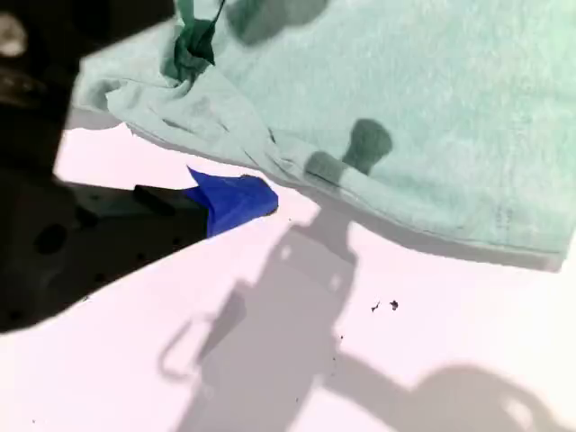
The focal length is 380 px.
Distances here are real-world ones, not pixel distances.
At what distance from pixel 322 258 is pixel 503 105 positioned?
0.09m

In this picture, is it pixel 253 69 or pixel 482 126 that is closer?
pixel 482 126

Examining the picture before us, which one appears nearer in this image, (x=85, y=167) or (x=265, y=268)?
(x=265, y=268)

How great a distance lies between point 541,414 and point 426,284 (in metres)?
0.05

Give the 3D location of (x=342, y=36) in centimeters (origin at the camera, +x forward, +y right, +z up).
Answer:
(16.6, 1.5, 8.0)

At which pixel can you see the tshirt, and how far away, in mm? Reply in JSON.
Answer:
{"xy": [423, 100], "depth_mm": 146}

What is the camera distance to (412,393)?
0.13m

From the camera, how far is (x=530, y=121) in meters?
0.13

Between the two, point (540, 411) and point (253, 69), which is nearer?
point (540, 411)

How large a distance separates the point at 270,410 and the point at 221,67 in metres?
0.17

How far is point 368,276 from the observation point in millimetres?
142

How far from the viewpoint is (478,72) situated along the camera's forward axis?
0.14 m

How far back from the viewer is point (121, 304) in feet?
0.66

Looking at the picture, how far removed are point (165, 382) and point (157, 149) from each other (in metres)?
0.13

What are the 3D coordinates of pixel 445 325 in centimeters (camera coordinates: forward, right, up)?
(12.6, 4.4, -4.2)

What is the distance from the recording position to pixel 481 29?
14.0 cm

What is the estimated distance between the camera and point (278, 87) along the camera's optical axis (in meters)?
0.18

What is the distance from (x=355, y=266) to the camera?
0.14m
